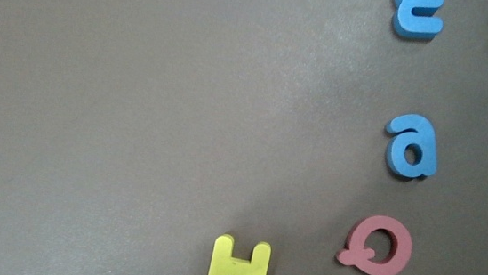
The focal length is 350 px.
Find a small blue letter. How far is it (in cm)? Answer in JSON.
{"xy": [419, 3], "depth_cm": 18.1}
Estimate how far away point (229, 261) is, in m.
0.178
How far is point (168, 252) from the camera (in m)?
0.186
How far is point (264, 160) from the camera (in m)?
0.187
